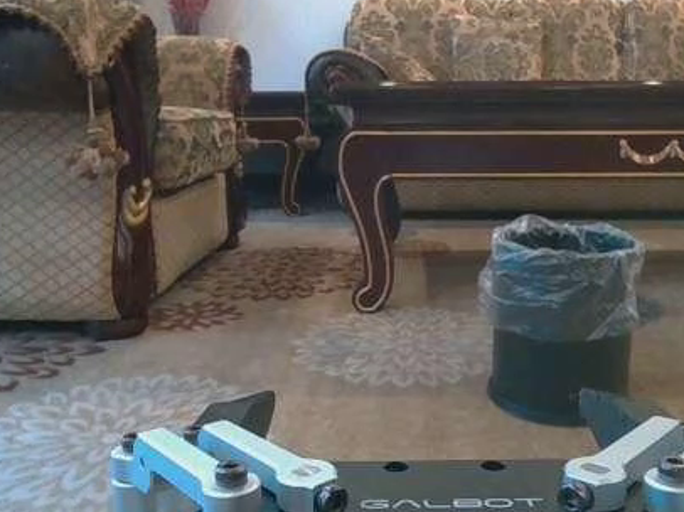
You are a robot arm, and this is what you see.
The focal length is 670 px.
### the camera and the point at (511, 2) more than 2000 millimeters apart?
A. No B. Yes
B

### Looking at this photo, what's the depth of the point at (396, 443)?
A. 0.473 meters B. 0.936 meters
B

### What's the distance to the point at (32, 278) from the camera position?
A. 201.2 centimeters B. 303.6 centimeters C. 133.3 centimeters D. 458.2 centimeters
C

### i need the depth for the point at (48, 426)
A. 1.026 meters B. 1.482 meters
A

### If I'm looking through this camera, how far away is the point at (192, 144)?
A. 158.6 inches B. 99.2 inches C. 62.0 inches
C

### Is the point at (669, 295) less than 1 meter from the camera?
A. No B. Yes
A

